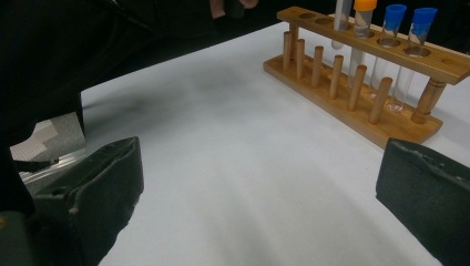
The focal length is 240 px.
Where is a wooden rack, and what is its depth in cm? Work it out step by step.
Pixel: (317, 80)
Edges: (273, 57), (434, 104)
Size in the image = sqrt((434 - 273)^2 + (104 - 57)^2) = 168 px
Real size: about 23.1 cm
Distance = focal length * real size / size in the image = 240 * 23.1 / 168 = 33.0 cm
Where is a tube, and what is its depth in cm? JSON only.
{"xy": [425, 13], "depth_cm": 21.2}
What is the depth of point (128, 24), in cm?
25.0
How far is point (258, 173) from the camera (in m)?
0.259
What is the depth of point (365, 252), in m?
0.192
